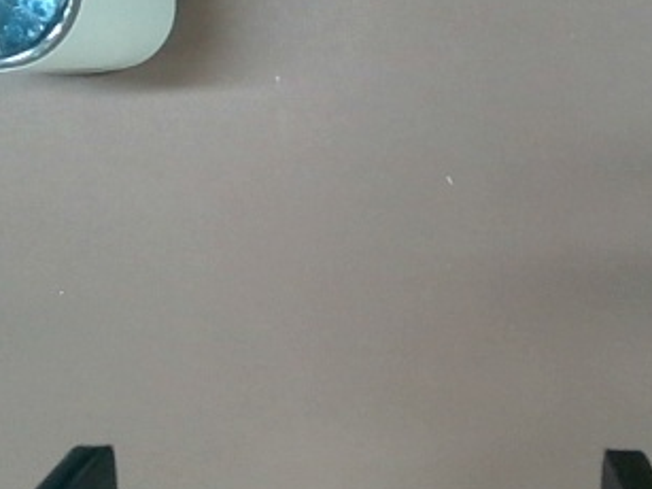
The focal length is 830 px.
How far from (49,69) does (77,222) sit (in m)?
0.18

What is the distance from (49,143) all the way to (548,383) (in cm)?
40.1

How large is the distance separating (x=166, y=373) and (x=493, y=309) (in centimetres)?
24.7

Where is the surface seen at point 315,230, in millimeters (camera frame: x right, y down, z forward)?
(-6, -11, 597)

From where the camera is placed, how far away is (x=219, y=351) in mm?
625

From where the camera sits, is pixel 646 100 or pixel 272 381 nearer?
pixel 646 100

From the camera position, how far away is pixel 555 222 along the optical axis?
573 mm

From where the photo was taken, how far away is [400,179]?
58.1 cm

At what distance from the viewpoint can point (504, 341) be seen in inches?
23.48

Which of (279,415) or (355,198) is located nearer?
(355,198)

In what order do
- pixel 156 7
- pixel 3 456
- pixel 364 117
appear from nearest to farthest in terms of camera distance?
pixel 156 7
pixel 364 117
pixel 3 456

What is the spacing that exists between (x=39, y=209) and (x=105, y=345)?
0.11m

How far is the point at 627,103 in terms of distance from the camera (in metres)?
0.55

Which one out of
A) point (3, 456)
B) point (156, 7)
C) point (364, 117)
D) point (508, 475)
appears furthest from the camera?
point (3, 456)

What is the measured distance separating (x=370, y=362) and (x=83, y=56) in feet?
0.96

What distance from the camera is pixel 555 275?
581 mm

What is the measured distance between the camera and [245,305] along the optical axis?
0.61m

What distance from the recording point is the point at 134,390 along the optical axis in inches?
25.19

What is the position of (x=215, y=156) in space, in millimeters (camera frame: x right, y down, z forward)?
(-77, -64, 595)

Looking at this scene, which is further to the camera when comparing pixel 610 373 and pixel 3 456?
pixel 3 456

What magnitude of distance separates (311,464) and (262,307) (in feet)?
0.41

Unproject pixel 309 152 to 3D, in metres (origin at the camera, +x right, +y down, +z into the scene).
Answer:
(-0.011, -0.066, 0.585)

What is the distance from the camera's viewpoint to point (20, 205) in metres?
0.62
